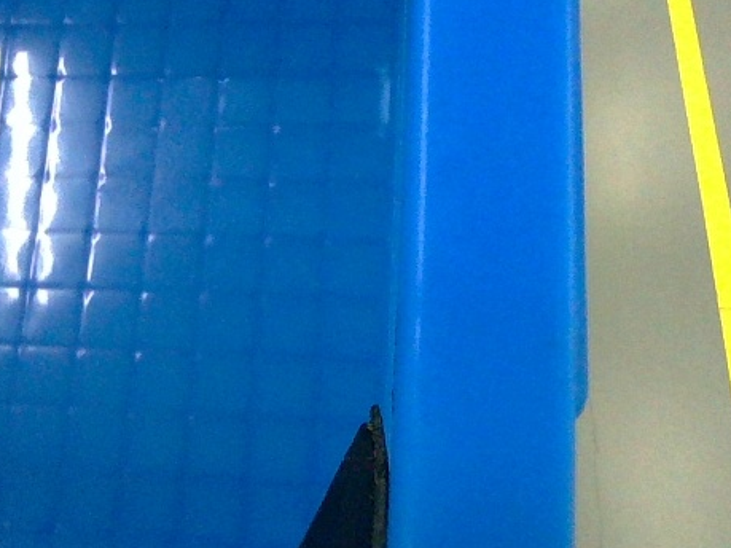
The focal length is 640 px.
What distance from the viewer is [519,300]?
0.207ft

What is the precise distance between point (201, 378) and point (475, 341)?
16.7 cm

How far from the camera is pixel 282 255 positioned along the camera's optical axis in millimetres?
222

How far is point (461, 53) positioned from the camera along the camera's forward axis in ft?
0.221

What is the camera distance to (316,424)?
0.701 feet

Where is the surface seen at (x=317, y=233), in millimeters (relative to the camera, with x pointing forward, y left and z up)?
(224, 17, 14)

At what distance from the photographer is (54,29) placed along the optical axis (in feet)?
0.793

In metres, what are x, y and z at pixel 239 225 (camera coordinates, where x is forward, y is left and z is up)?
(0.224, 0.045, 0.017)

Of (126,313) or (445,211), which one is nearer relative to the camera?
(445,211)

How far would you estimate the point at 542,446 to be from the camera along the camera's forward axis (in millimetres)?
61

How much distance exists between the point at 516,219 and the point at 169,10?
0.219 m

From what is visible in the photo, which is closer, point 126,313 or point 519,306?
point 519,306

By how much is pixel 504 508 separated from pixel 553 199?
1.20 inches

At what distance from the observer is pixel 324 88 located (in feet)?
0.760

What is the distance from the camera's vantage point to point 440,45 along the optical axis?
0.067 meters

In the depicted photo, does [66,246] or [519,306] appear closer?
[519,306]

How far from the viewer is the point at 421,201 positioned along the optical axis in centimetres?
6.5

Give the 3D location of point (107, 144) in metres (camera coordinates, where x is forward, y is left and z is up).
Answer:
(0.231, 0.094, 0.048)

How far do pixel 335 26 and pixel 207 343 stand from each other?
0.406 ft

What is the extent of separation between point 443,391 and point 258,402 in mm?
160

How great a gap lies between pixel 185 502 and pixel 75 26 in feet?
0.596
